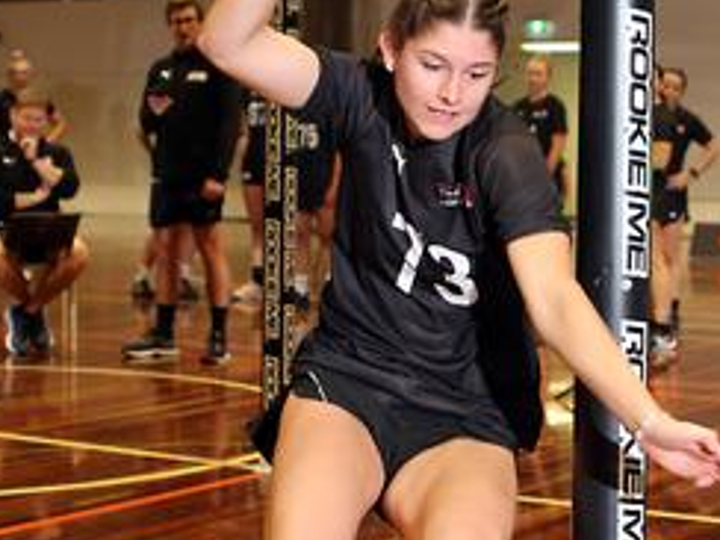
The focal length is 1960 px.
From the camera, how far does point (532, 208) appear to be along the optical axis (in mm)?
3429

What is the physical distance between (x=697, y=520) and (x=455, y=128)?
387 cm

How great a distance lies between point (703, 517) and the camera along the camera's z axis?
708cm

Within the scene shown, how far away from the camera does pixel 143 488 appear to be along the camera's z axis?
7.46m

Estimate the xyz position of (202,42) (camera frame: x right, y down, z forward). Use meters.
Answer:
(-0.26, -0.38, 3.30)

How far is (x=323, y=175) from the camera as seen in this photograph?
11912 millimetres

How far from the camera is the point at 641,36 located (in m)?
3.47

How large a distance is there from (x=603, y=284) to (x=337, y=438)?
0.55 meters

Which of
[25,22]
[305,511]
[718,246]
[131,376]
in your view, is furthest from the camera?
[25,22]

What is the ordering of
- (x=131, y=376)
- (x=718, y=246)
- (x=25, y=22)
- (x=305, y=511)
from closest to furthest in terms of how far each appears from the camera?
(x=305, y=511), (x=131, y=376), (x=718, y=246), (x=25, y=22)

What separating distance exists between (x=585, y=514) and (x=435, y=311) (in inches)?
18.2

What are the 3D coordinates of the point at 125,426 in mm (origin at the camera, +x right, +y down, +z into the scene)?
(-1070, 715, 8972)

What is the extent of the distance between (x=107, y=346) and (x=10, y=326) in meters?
0.75

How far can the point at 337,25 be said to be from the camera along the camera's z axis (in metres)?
27.5

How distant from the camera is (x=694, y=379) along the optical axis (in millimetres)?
10978

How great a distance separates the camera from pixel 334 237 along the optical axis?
371 cm

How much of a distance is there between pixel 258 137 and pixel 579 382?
10.4 m

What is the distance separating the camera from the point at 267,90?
136 inches

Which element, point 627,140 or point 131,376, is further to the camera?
point 131,376

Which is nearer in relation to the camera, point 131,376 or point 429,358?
point 429,358

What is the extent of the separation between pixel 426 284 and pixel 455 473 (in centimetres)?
35

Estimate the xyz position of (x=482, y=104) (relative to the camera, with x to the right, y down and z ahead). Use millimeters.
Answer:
(221, -297, 3551)

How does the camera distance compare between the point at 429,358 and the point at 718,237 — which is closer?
the point at 429,358
